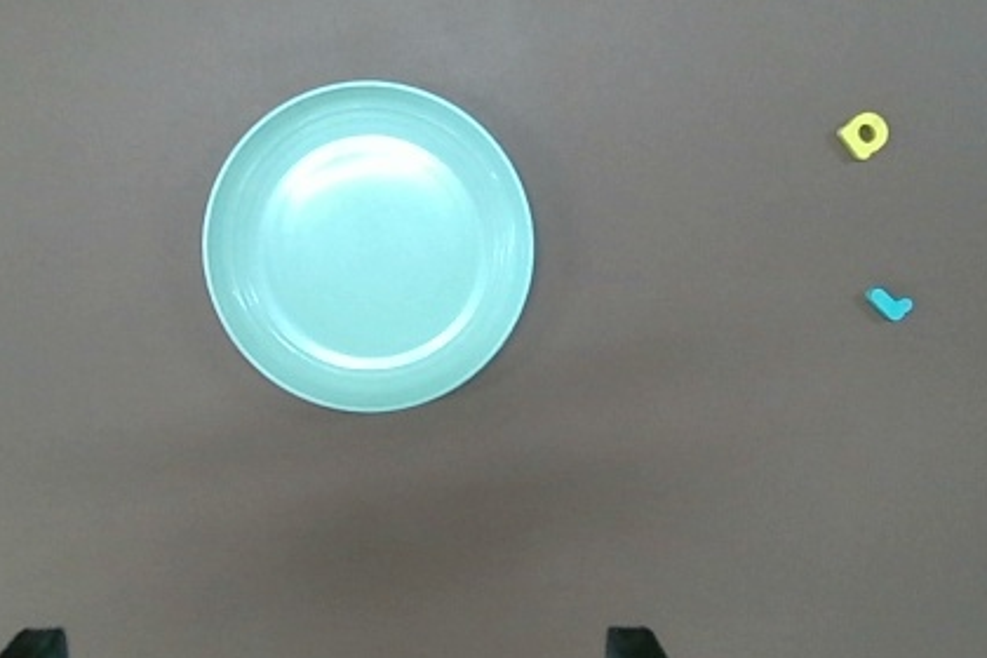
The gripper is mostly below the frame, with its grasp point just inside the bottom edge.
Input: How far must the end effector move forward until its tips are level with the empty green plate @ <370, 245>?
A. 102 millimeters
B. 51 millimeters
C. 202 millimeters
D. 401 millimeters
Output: D
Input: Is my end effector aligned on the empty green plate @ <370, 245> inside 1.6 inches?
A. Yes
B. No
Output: B
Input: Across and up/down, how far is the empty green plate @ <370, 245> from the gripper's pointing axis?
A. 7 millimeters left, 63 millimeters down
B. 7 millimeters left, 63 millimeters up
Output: B
